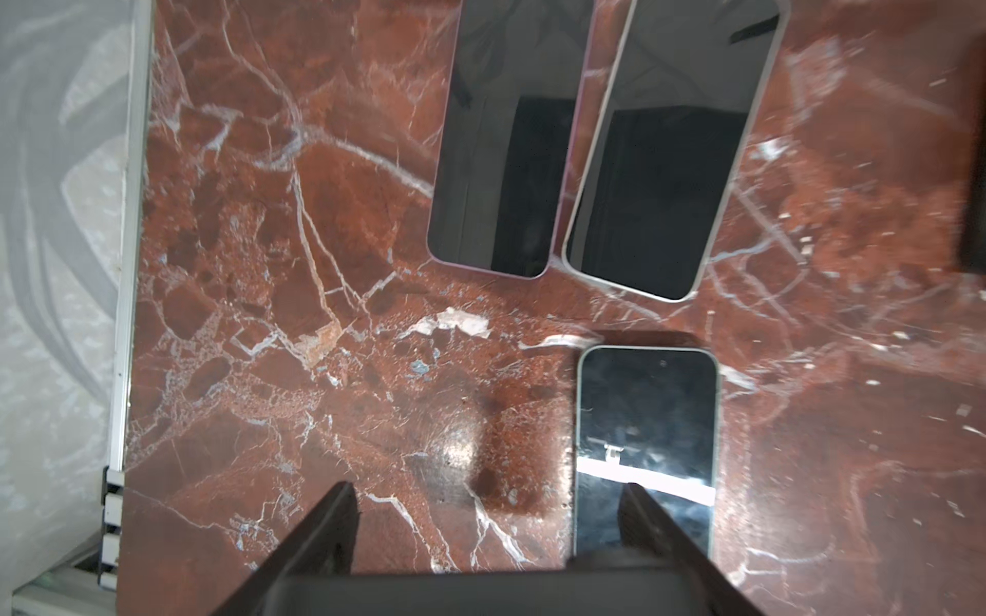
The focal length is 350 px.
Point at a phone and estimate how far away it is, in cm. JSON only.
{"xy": [648, 390], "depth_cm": 18.4}
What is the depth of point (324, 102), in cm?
20.7
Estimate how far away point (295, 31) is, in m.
0.207
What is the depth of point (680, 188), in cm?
17.8
